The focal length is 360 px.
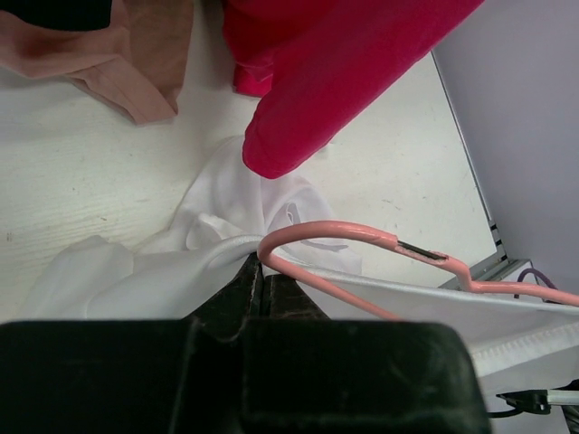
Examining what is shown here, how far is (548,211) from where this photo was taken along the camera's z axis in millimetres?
597

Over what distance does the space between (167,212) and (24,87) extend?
6.04 inches

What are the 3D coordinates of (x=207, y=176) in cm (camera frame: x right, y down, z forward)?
(-7.6, -4.4, 36.0)

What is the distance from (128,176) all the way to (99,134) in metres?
0.044

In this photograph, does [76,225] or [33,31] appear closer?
[33,31]

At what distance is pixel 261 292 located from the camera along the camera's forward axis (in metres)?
0.103

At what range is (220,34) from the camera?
398 mm

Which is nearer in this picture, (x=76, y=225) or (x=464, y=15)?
(x=464, y=15)

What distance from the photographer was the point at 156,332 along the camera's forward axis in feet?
0.113

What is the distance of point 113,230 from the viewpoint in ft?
1.004

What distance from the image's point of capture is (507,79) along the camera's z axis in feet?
1.956

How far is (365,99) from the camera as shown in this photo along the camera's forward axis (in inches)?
8.03

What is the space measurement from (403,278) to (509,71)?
1.345 ft

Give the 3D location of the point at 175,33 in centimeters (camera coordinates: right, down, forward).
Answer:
(-11.0, -19.1, 36.1)

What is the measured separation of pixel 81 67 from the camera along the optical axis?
0.899 feet

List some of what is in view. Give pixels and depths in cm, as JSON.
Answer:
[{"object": "t-shirt", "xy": [344, 73], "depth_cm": 19.4}]

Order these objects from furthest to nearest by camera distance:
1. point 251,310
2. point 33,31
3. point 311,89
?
point 33,31, point 311,89, point 251,310

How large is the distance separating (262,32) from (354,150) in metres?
0.216
